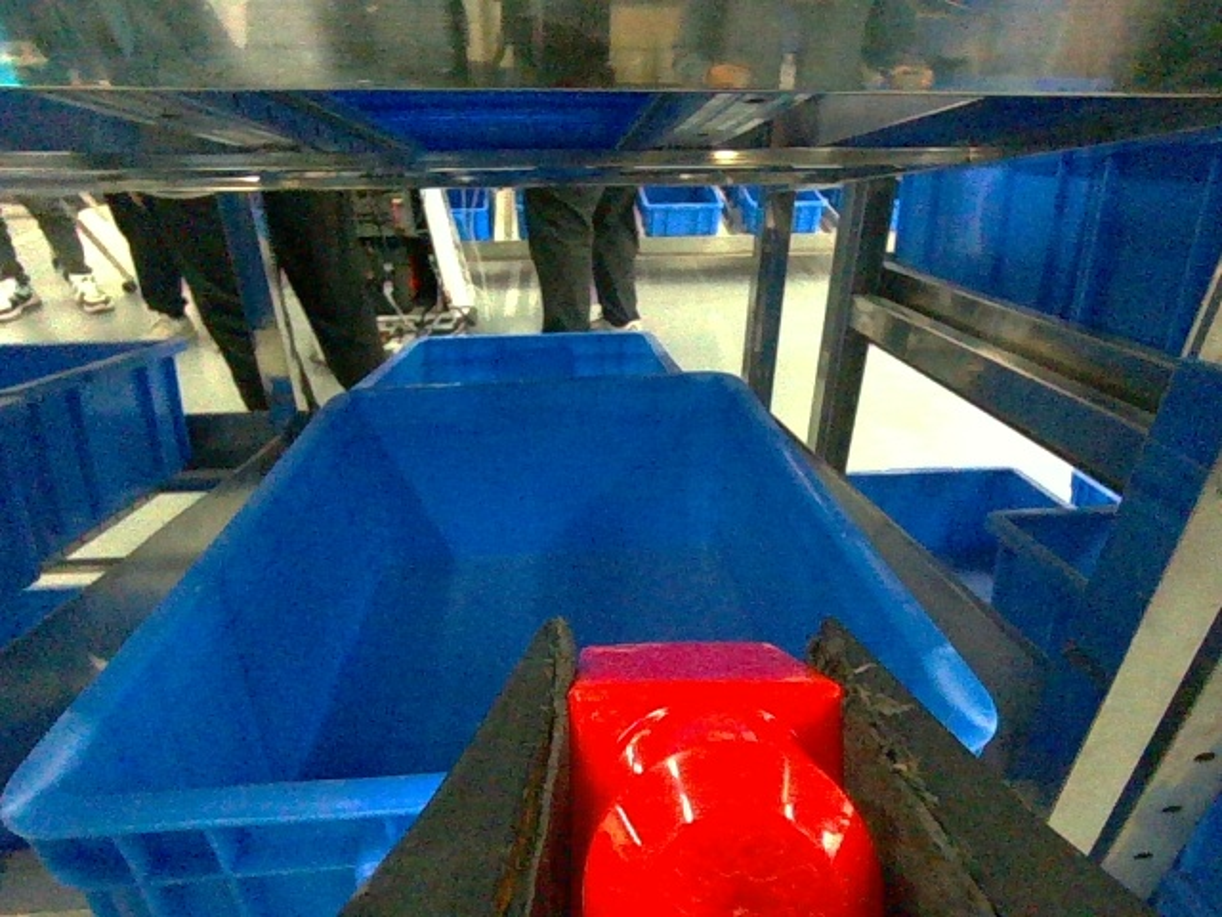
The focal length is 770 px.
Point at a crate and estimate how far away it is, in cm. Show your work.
Location: (249, 763)
Opposite edges: (70, 709), (844, 510)
Size in pixels = √((844 − 70)² + (709 − 510)²) = 799 px
Actual size ≈ 35.4 cm
Distance = focal length × actual size / size in pixels = 770 × 35.4 / 799 = 34.1 cm
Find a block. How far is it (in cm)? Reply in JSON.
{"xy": [707, 784], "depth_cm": 6.9}
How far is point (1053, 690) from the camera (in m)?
0.420
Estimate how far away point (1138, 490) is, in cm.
35.4
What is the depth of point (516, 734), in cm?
7.5
